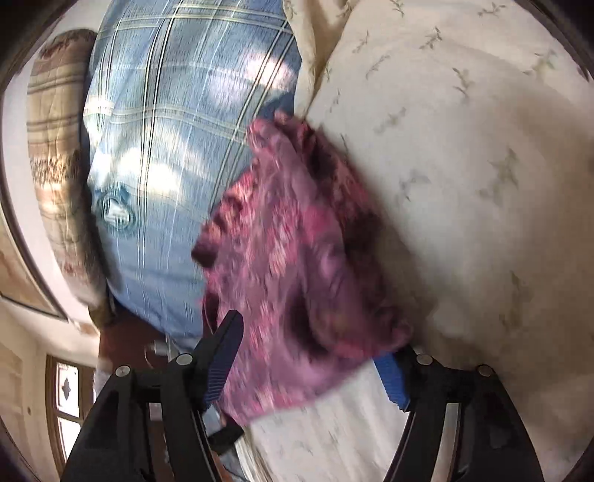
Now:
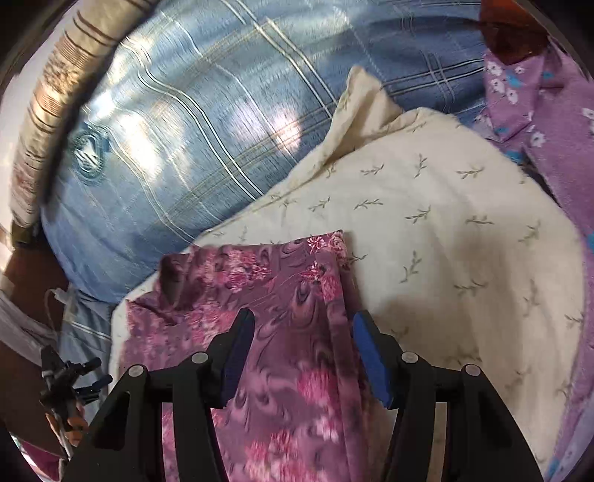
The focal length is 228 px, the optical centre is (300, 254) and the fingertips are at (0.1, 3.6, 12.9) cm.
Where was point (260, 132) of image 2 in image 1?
[242, 88]
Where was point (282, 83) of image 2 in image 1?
[230, 38]
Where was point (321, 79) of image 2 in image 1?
[260, 12]
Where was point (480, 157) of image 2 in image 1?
out of view
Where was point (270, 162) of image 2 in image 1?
[270, 106]
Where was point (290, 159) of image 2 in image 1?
[286, 92]
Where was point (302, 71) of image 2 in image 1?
[239, 18]
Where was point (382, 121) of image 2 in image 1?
[337, 1]
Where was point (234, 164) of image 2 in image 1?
[238, 131]
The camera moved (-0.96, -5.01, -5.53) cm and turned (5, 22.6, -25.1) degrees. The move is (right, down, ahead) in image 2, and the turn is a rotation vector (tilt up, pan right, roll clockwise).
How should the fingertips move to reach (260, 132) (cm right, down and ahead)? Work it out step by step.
Match in image 1: (242, 88)
Lens distortion: too large to triangulate
Depth ≈ 25.3 cm
Right of the camera ≈ -5.1 cm
Down from the camera ≈ -15.3 cm
From the fingertips = (right, down, depth) − fingertips = (-5.1, -15.3, 25.3) − (0.1, 3.6, 12.9) = (-5.2, -18.9, 12.4) cm
Between the fingers? no
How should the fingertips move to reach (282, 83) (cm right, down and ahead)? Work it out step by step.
Match in image 1: (230, 38)
Lens distortion: too large to triangulate
Depth ≈ 21.3 cm
Right of the camera ≈ -2.2 cm
Down from the camera ≈ -20.2 cm
From the fingertips = (right, down, depth) − fingertips = (-2.2, -20.2, 21.3) − (0.1, 3.6, 12.9) = (-2.3, -23.8, 8.4) cm
Between the fingers? no
